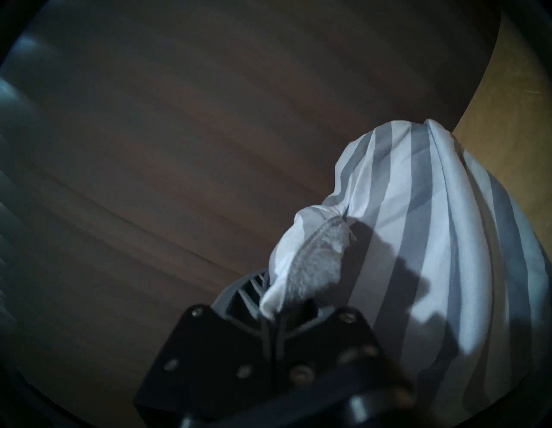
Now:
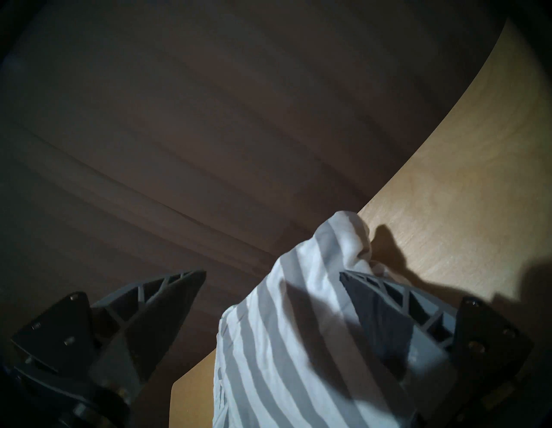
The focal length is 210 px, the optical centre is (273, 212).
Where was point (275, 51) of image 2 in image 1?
[278, 107]
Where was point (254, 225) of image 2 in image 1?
[265, 264]
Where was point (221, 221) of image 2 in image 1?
[234, 261]
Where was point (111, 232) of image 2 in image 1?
[129, 273]
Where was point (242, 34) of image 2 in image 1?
[248, 94]
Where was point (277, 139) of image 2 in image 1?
[284, 183]
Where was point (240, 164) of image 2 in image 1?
[251, 208]
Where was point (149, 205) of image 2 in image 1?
[167, 247]
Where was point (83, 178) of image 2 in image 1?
[105, 222]
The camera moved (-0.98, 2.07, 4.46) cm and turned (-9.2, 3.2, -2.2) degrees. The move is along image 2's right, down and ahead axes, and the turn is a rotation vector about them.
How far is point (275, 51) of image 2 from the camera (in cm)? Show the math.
Match in image 1: (278, 107)
Lens distortion: too large to triangulate
Depth: about 53.6 cm
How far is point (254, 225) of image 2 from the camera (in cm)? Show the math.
Match in image 1: (265, 264)
Lens distortion: small
With the camera's turn undone = (265, 264) rotated by (9.2, -3.2, 2.2) degrees = (252, 229)
Disparity in y = 229 - 225 = 4 px, too small to triangulate
Depth: about 86.9 cm
